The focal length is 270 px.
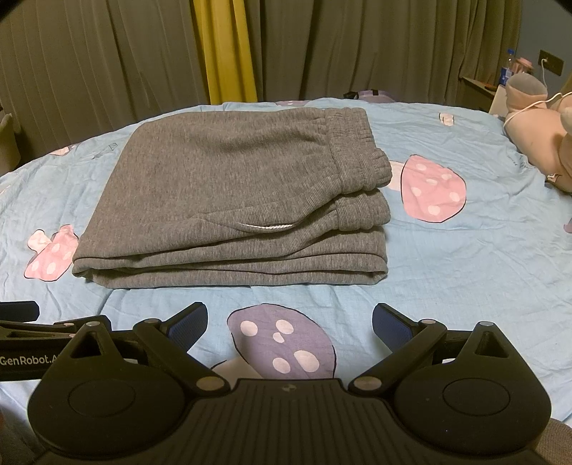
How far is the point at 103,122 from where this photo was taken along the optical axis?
0.999 meters

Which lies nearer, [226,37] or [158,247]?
[158,247]

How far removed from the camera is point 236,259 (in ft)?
0.719

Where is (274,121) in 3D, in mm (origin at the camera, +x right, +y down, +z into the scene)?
(-19, -142, 287)

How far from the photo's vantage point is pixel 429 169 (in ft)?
1.158

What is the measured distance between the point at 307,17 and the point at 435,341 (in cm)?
127.1

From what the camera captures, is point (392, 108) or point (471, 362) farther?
point (392, 108)

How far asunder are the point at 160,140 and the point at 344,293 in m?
0.277

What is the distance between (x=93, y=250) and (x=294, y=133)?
0.230 meters

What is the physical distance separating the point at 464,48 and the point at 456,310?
1516 millimetres

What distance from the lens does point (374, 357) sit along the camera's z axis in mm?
192

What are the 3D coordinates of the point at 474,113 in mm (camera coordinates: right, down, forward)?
(505, -355, 527)

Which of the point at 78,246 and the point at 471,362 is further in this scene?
the point at 78,246

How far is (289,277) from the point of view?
0.748 ft

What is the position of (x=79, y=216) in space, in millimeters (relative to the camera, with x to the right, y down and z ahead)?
(-284, -36, 271)

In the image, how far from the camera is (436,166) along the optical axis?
36.1cm

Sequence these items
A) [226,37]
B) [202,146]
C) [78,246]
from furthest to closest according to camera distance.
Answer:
1. [226,37]
2. [202,146]
3. [78,246]

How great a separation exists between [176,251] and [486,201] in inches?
16.10

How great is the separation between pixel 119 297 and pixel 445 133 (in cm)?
60.4

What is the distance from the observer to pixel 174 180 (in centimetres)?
24.6

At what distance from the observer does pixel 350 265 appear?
0.224m

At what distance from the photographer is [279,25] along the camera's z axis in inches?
33.91

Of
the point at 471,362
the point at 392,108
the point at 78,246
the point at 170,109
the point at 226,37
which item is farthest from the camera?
the point at 170,109
